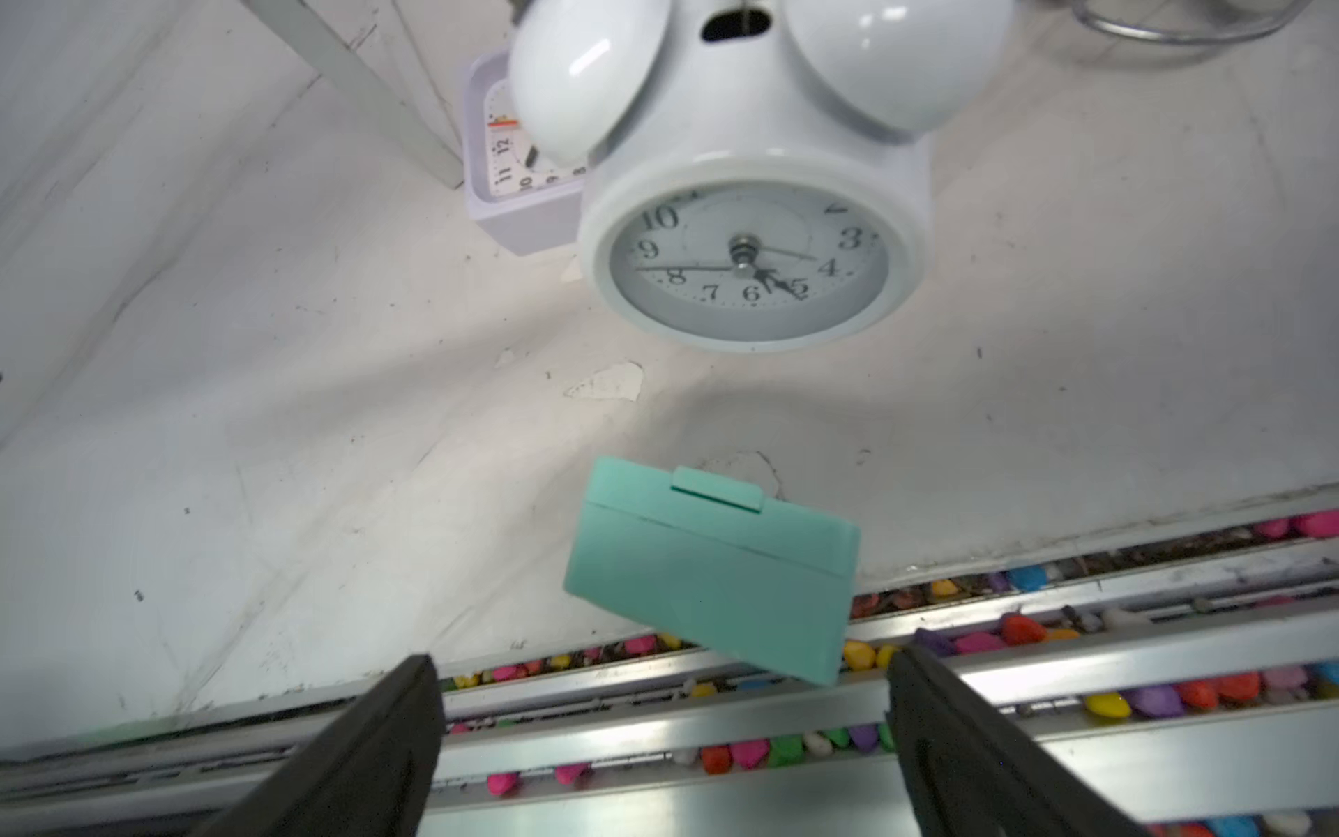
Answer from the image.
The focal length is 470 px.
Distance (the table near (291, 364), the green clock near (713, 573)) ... 25.0 centimeters
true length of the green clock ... 6.5 centimeters
